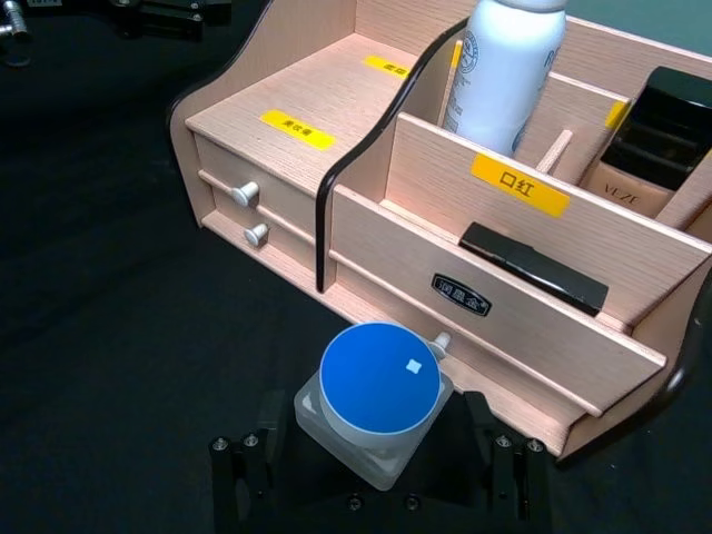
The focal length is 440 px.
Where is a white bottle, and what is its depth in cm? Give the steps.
Position in the image: (506, 67)
Edges: (462, 48), (546, 82)
Size in pixels = sqrt((546 - 462)^2 + (82 - 48)^2) = 91 px
Actual size ≈ 4.3 cm
Depth = focal length * actual size / size in pixels = 440 * 4.3 / 91 = 20.8 cm
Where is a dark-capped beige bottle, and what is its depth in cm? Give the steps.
Position in the image: (656, 134)
Edges: (623, 118), (698, 165)
Size in pixels = sqrt((698 - 623)^2 + (165 - 118)^2) = 89 px
Actual size ≈ 3.8 cm
Depth = focal length * actual size / size in pixels = 440 * 3.8 / 89 = 18.8 cm
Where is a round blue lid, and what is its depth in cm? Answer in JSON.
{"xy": [378, 389], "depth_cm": 18.8}
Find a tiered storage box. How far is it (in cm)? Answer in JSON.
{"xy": [324, 124], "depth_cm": 26.4}
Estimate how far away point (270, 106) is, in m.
0.273
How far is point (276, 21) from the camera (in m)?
0.278
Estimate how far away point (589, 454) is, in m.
0.200
